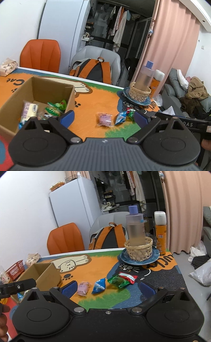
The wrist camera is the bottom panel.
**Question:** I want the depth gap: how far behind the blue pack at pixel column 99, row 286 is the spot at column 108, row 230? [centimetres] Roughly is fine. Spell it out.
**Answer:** fifty-four centimetres

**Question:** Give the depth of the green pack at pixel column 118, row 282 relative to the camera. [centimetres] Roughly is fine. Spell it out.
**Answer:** twenty-eight centimetres

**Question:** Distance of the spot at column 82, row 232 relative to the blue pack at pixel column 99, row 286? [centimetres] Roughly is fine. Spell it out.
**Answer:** one hundred five centimetres

